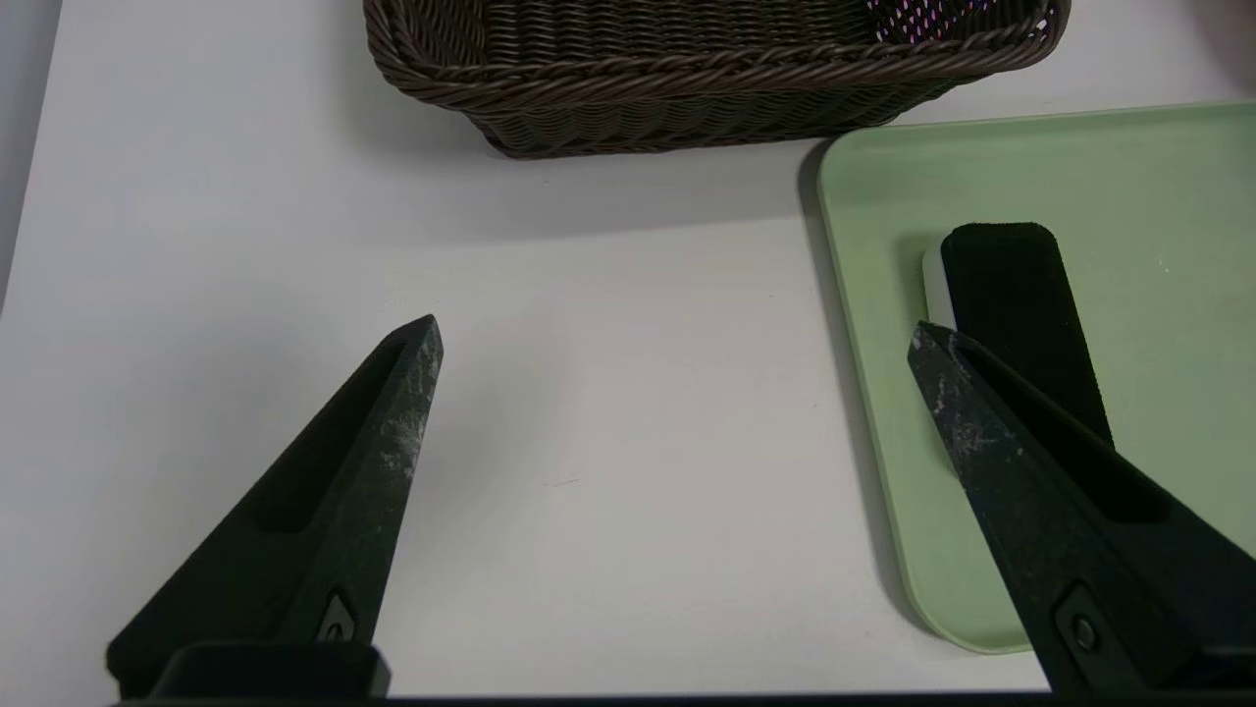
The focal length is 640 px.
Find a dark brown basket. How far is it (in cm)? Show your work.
Position in the image: (582, 77)
Endpoints: (387, 78), (975, 78)
Size in pixels = 975 - 387 = 588 px
True size: about 25.1 cm
Distance from the camera = focal length * true size / size in pixels = 640 * 25.1 / 588 = 27.3 cm
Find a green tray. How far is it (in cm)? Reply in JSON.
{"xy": [1131, 180], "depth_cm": 35.6}
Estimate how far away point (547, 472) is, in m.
0.301
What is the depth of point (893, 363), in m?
0.319
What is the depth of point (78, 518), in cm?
29.0
